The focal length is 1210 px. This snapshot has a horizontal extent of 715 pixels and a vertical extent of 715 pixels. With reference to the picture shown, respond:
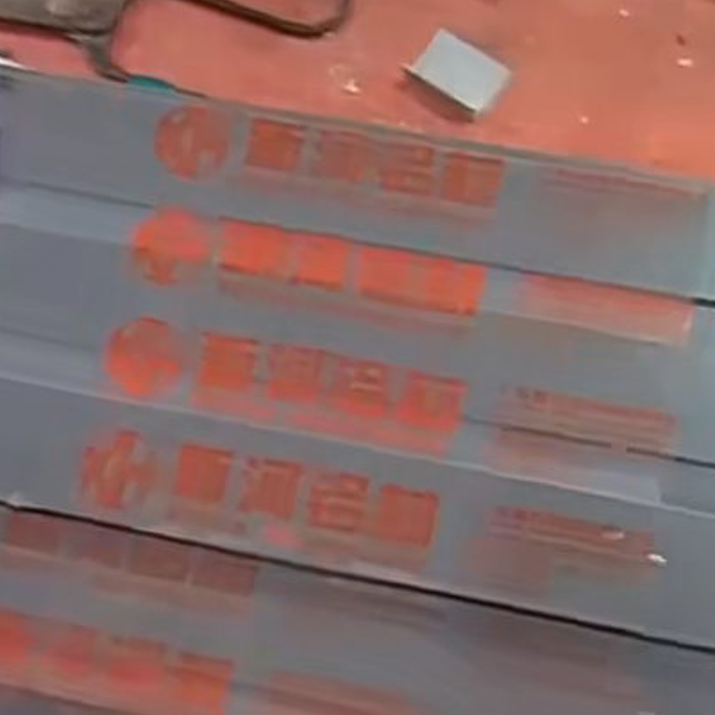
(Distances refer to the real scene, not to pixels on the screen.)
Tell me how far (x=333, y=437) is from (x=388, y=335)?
0.116 ft

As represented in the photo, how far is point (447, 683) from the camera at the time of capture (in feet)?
1.198

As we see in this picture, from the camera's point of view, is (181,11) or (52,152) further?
(181,11)

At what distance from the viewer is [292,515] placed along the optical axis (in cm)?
37.1

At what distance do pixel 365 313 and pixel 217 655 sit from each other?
0.112 m

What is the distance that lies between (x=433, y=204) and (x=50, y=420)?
13.7 centimetres

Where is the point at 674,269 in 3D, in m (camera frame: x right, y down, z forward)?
(0.098, -0.027, 0.369)

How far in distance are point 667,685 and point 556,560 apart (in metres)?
0.048

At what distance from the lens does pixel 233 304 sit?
0.380 meters

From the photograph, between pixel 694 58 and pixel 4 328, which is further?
pixel 694 58

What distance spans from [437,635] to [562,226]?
0.131 metres

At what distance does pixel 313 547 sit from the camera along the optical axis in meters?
0.369

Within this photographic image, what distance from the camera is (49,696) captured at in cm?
38.2

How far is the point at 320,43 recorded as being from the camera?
0.479 m

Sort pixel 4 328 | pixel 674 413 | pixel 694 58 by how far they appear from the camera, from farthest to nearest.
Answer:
pixel 694 58
pixel 4 328
pixel 674 413

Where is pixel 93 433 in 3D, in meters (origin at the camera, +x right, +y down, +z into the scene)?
(-0.082, 0.023, 0.381)

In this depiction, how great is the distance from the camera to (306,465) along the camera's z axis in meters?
0.372

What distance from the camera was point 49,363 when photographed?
0.387m

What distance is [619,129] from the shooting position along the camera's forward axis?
464 mm

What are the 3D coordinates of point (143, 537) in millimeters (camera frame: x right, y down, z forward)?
(-66, 55, 379)

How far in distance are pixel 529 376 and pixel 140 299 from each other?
124mm

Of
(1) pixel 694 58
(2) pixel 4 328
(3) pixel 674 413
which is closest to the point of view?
(3) pixel 674 413

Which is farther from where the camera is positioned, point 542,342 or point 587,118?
point 587,118
